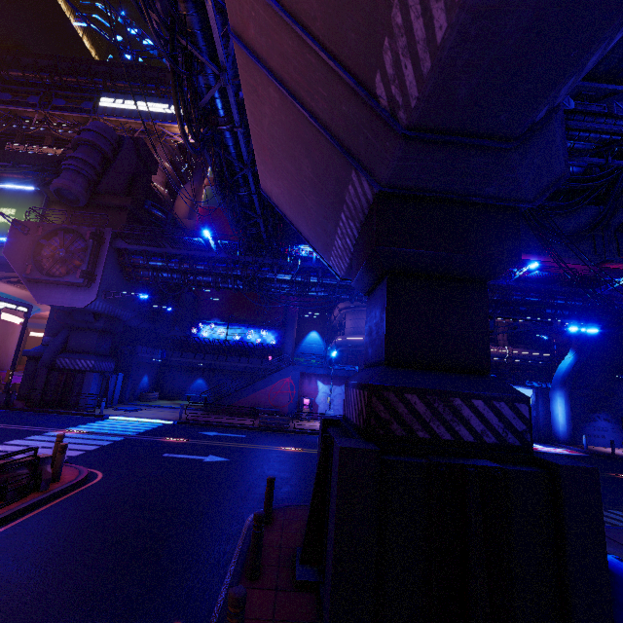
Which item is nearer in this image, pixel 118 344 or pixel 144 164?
pixel 118 344

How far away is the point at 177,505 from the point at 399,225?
951 cm

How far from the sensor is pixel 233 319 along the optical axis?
43.2 m

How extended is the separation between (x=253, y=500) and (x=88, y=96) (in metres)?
63.4

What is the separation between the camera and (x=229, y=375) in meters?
34.7

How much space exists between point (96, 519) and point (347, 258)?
380 inches

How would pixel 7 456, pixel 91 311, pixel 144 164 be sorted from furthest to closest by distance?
1. pixel 144 164
2. pixel 91 311
3. pixel 7 456

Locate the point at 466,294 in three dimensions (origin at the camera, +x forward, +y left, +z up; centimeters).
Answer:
(646, -322, 35)

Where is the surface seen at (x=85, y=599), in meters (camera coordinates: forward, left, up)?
(5.12, 3.72, -4.73)

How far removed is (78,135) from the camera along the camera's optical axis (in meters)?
27.8

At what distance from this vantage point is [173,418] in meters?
22.6

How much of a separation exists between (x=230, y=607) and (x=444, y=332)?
17.8ft

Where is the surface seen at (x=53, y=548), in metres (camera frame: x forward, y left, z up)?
(6.40, 5.31, -4.87)

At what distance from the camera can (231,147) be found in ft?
49.3

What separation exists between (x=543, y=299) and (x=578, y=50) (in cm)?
2661

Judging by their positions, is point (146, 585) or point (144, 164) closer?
point (146, 585)

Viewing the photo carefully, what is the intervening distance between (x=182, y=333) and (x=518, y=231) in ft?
129

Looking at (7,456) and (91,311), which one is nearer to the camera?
(7,456)

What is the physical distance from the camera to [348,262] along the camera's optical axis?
10070mm

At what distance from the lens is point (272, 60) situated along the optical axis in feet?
20.5

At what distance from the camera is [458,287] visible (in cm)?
648

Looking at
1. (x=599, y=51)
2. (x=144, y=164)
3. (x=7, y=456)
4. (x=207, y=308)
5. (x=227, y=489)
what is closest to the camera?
(x=599, y=51)

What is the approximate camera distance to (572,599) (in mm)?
4395
